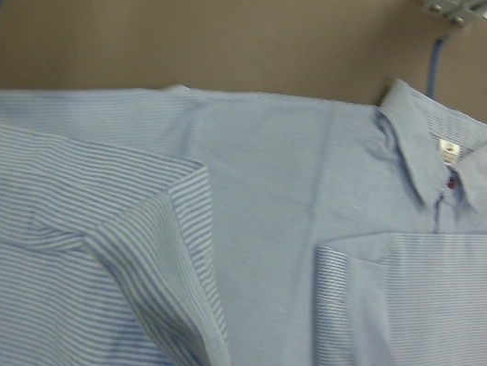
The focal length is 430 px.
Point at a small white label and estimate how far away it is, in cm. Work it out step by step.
Location: (448, 149)
Opposite edges: (449, 142), (449, 165)
Size in the image = 165 - 142 = 23 px
Physical size ≈ 2.4 cm
Distance from the camera = focal length · physical size / size in the image = 430 · 2.4 / 23 = 44.9 cm
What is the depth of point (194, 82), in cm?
33.2
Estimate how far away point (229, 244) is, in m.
0.322
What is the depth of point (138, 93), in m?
0.312
